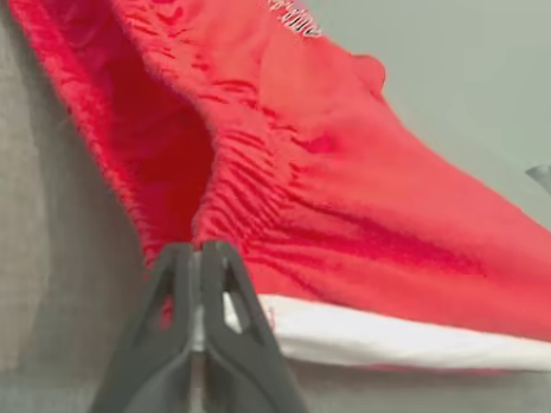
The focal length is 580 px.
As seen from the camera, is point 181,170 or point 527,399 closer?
point 181,170

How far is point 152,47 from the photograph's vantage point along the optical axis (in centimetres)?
19.2

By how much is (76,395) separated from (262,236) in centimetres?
7.4

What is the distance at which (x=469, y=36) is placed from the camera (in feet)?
2.756

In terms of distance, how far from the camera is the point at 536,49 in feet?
2.901

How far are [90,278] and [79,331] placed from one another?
0.018 meters

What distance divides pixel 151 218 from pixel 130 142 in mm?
31

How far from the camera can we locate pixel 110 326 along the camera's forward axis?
169 millimetres

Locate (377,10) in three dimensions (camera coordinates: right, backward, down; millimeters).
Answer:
(128, -772, -253)

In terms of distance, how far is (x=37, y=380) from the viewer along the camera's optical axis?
0.145 metres

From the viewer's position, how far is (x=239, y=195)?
0.176 metres

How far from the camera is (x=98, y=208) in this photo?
18.7 centimetres

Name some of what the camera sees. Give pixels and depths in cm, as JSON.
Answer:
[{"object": "garment", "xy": [322, 176], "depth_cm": 21.4}]

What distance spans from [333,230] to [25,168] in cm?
10.5

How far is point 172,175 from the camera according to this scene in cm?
18.5

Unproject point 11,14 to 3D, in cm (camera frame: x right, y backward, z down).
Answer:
(-9.6, -19.9, -7.1)
